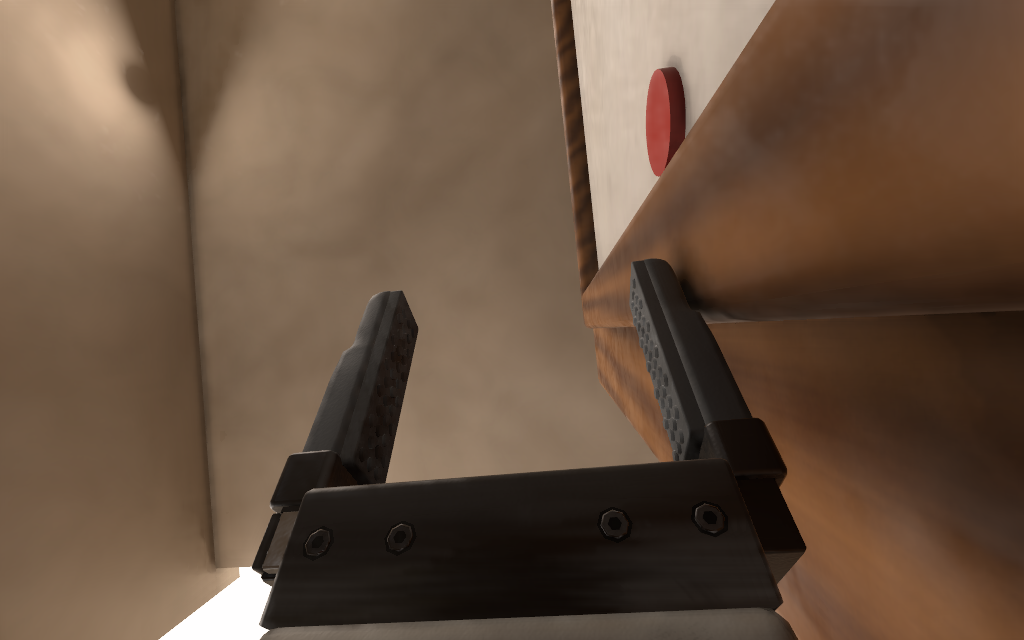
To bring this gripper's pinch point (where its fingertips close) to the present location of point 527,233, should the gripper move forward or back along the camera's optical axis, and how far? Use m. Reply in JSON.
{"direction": "forward", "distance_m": 1.476}

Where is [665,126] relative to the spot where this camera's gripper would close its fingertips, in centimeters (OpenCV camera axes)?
(6.2, -7.4, 5.1)

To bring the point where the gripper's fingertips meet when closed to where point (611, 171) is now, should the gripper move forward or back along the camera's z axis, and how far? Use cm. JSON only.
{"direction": "forward", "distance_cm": 24.6}

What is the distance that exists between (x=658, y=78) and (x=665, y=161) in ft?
0.114

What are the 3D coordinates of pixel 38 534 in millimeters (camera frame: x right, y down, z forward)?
(-1265, 573, 1162)

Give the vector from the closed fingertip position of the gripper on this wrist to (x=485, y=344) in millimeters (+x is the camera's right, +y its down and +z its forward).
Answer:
(-100, 98, 1483)

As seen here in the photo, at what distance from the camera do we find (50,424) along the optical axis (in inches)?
47.77

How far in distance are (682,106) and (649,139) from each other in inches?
1.48

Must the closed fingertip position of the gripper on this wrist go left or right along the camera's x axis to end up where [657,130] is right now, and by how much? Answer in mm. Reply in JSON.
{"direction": "right", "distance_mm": 63}

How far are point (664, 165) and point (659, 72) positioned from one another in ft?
0.123

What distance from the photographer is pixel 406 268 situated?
1.653 m

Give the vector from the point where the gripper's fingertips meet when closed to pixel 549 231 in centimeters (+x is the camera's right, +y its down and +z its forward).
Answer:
(13.6, -31.8, 146.7)

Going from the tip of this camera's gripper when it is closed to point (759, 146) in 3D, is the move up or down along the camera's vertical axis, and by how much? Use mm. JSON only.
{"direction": "up", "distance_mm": 20}

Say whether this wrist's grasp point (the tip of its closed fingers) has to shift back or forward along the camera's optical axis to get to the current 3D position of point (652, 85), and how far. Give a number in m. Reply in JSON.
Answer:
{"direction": "forward", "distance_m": 0.064}

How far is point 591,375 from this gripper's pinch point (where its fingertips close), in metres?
1.481

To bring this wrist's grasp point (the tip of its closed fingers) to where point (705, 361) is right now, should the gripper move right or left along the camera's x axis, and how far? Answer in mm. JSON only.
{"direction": "right", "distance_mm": 39}

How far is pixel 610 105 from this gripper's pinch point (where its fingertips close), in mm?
283

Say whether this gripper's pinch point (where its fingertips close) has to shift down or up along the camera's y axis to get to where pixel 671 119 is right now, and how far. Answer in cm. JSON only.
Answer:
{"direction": "up", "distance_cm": 7.3}

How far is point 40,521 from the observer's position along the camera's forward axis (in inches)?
46.02

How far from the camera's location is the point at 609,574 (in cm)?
5.7
